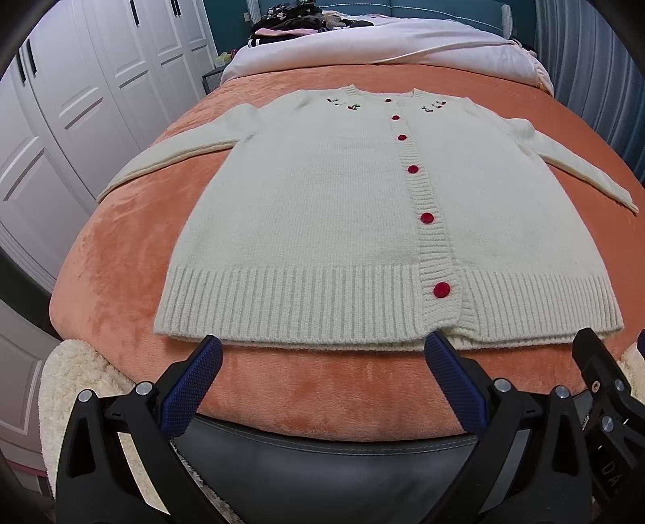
Need the farther of point (466,336) and the cream cardigan at pixel (323,210) from the camera. Return JSON.
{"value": "cream cardigan at pixel (323,210)"}

Compare the depth of point (117,291) and point (241,448); which is closer to the camera? Return JSON.
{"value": "point (241,448)"}

Measure the cream cardigan at pixel (323,210) to point (290,407), straight line. (in inches) Return JSON.
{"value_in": 6.9}

How far does point (436,236) lie from the point of view of this shot in inches? Return JSON.
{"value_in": 7.8}

Could you figure out which of the orange blanket at pixel (121,258) and point (272,375) is farther away? Return JSON.
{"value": "orange blanket at pixel (121,258)"}

the depth at point (175,72) in inches? Return JSON.
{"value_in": 42.6}

How far from the orange blanket at pixel (121,258) is point (175,72) in inches? Return JSON.
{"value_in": 67.0}

Give the depth of point (290,407) relative to the camera. (in inches) Return JSON.
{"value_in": 6.0}

